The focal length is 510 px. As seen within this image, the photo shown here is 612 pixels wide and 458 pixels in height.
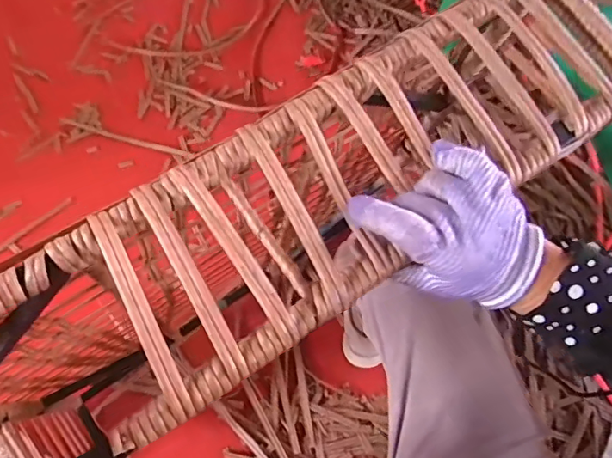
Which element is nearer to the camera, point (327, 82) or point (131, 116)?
point (327, 82)

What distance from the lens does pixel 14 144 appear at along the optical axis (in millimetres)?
1096

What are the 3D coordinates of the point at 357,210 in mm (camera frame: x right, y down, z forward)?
(32, -11, 325)

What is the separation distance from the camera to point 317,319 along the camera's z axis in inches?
12.36

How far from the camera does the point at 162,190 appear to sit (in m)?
0.32

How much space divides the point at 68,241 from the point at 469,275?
9.66 inches

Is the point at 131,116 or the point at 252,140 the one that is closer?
the point at 252,140

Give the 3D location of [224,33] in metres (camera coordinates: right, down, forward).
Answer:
(-0.195, -0.458, 1.237)

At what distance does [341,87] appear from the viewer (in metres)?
0.36

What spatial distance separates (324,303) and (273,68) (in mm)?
982

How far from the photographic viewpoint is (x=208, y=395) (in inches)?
11.49

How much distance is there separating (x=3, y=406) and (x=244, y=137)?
17.59 inches

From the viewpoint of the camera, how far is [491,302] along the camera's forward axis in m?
0.35

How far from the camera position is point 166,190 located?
323 mm

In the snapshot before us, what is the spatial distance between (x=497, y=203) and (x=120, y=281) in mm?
233

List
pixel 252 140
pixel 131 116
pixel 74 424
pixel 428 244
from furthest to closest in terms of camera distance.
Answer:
pixel 131 116, pixel 74 424, pixel 252 140, pixel 428 244

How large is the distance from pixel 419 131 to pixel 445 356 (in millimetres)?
236

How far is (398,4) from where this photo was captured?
1248 mm

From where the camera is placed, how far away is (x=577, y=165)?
103.8 centimetres

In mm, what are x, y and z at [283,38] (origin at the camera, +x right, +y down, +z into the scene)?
(-54, -443, 1228)

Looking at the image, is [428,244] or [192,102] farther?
[192,102]

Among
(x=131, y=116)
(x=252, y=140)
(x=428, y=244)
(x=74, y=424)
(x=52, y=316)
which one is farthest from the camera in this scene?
(x=131, y=116)

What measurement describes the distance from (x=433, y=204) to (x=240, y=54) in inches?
39.14
